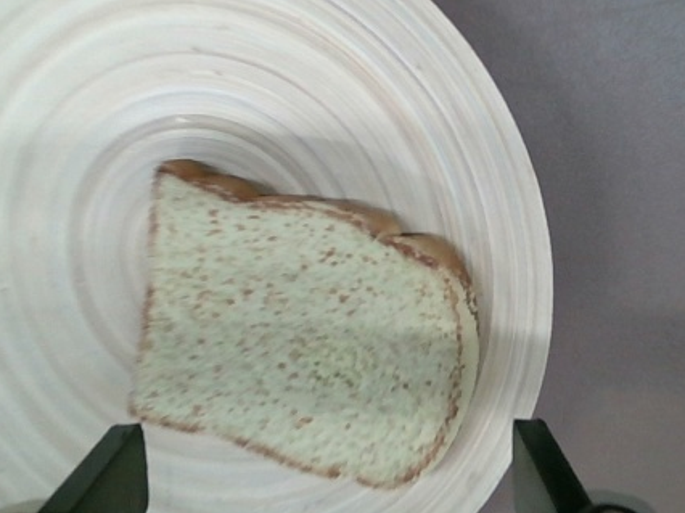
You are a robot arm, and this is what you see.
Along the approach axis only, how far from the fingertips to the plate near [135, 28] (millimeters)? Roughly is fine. Approx. 103 mm.
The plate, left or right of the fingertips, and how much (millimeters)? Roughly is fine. From here, 83 mm left.
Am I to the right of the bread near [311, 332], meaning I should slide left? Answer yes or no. Yes.
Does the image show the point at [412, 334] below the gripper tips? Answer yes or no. No.
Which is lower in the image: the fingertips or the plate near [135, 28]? The fingertips are lower in the image.
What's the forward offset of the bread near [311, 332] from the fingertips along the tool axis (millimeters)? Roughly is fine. About 84 mm.
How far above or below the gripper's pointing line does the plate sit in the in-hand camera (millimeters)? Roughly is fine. Moving 121 mm up aligns it.
